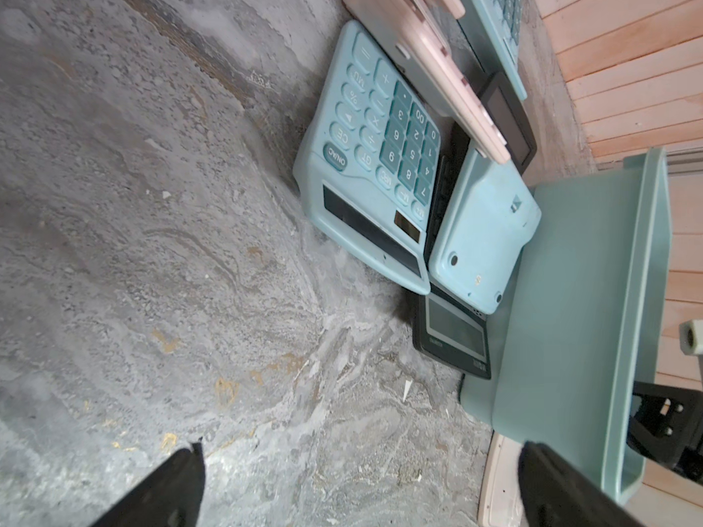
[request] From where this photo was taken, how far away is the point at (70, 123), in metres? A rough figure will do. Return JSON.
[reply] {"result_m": 0.14}
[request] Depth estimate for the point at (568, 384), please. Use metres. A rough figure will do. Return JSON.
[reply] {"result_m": 0.27}
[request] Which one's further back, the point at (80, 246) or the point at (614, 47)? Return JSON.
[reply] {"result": "point at (614, 47)"}
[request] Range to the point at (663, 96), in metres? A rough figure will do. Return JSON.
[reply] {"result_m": 0.55}
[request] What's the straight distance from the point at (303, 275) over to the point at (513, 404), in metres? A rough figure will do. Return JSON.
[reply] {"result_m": 0.23}
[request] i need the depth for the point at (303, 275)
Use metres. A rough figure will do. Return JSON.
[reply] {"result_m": 0.21}
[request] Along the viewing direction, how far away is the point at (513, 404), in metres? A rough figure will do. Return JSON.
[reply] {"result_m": 0.30}
